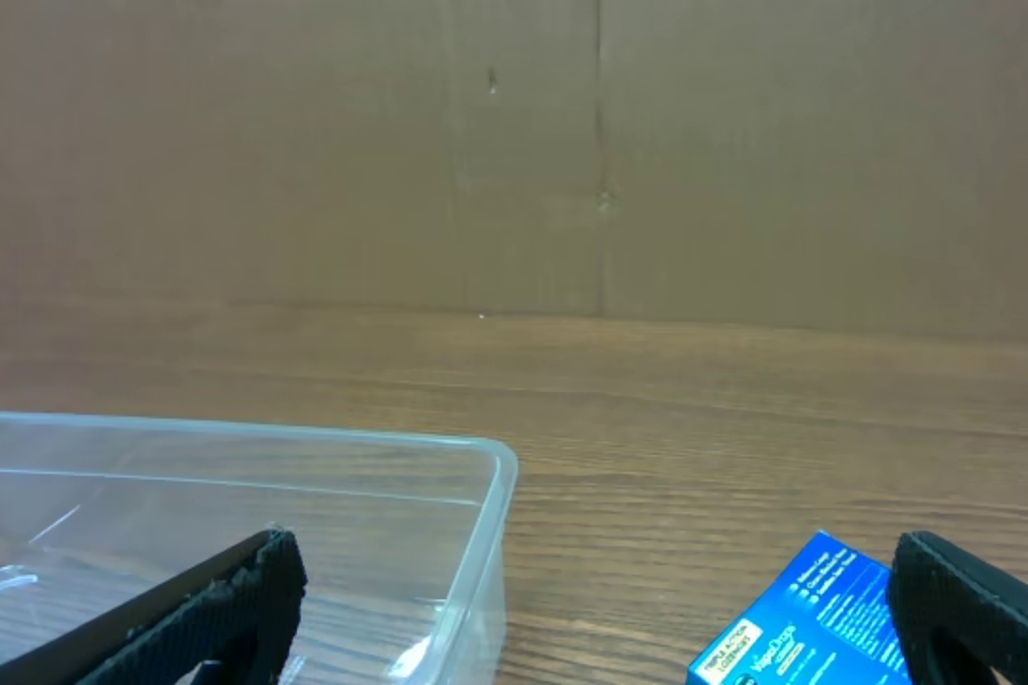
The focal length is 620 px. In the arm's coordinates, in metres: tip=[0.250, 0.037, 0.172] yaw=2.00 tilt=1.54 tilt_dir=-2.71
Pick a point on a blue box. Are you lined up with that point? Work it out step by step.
Blue box: pixel (813, 634)
Where the gripper would land if it went straight down: below the picture
Error right in the picture ≈ 0.093 m
Error up in the picture ≈ 0.112 m
Picture right, in the arm's axes = (cos(yaw), sin(yaw)) = (cos(2.00), sin(2.00)) = (-0.416, 0.909)
Picture up, in the arm's axes = (-sin(yaw), cos(yaw)) = (-0.909, -0.416)
Move = error right × picture right + error up × picture up = 0.093 × (-0.416, 0.909) + 0.112 × (-0.909, -0.416) = (-0.140, 0.038) m
New position = tip + move = (0.250, 0.037) + (-0.140, 0.038) = (0.110, 0.075) m
Length of the move = √((-0.140)² + 0.038²) = 0.145 m
Lined up (within 0.02 m)? 0.145 ≥ 0.02, so no
